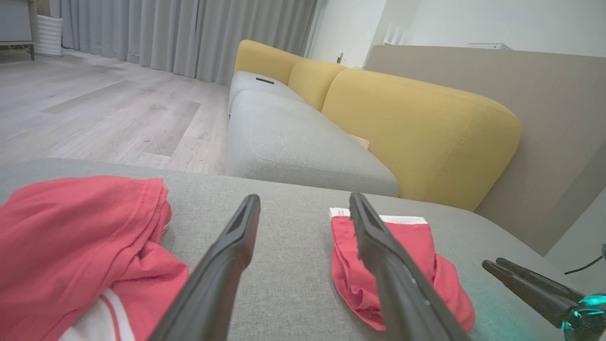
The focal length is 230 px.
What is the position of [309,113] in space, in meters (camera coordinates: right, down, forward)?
(0.033, -0.366, 1.262)

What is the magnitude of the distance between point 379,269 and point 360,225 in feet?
0.060

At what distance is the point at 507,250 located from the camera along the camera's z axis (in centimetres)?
46.7

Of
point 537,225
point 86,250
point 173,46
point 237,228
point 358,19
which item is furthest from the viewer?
point 173,46

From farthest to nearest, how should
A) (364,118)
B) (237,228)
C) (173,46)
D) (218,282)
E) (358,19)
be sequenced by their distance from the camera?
(173,46) > (358,19) > (364,118) > (237,228) > (218,282)

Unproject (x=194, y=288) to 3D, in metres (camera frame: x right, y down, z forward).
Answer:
(-0.029, 0.028, 0.060)

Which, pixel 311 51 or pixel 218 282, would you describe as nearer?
pixel 218 282

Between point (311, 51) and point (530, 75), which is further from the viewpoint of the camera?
point (311, 51)

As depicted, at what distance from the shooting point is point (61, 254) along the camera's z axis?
5.66 inches

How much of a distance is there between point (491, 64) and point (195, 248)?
49.24 inches

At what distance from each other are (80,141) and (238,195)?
1160 mm

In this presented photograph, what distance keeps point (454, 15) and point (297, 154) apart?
1565 millimetres

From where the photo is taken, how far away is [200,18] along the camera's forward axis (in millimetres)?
2958

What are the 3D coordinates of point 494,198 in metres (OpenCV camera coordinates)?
(0.715, 0.065, 0.845)

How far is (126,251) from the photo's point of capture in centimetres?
17.0

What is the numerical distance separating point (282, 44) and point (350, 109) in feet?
8.702

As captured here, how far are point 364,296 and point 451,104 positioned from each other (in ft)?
2.531

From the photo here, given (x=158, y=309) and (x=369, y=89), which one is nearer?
(x=158, y=309)

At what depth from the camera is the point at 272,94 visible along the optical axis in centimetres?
143.4

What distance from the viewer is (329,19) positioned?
2649 mm

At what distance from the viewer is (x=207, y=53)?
317.3cm

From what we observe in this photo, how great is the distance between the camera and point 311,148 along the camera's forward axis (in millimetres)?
741

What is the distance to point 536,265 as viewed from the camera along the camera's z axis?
1.463 feet
